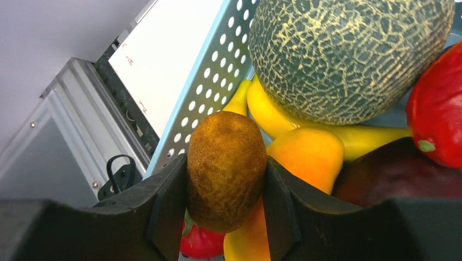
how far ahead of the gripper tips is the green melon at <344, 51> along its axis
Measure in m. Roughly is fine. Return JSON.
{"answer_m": 0.02}

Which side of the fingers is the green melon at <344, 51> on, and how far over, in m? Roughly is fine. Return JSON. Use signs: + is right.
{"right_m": 0.06}

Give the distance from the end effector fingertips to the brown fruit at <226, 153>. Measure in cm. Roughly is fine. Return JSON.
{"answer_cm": 4}

